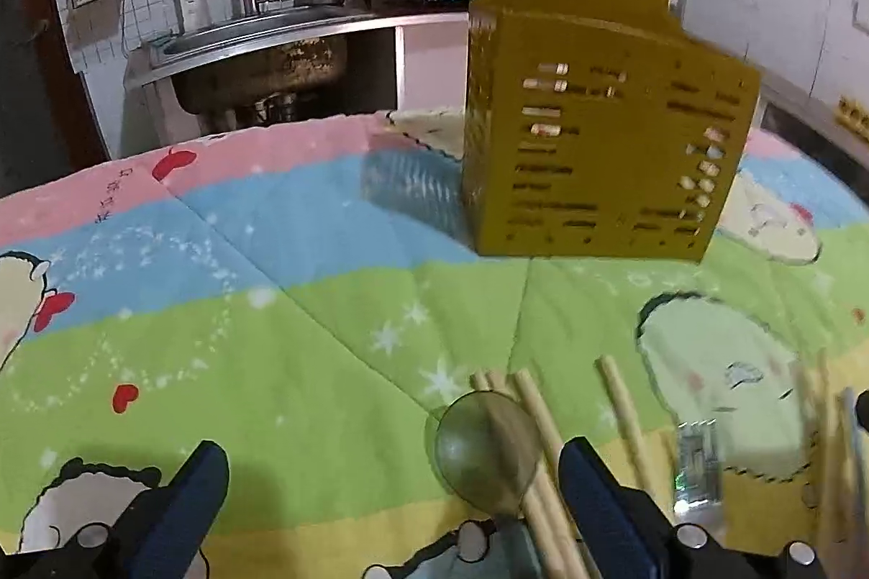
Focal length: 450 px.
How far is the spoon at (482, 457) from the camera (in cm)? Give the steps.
Actual span ≈ 4.0 cm
Opposite edges: (462, 498), (512, 396)
Span in pixels = sqrt((512 - 462)^2 + (498 - 396)^2) = 114 px
Distance = focal length * actual span / span in pixels = 450 * 4.0 / 114 = 15.8 cm
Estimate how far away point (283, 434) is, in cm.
16.5
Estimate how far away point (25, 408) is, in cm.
16.8
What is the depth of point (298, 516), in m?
0.143
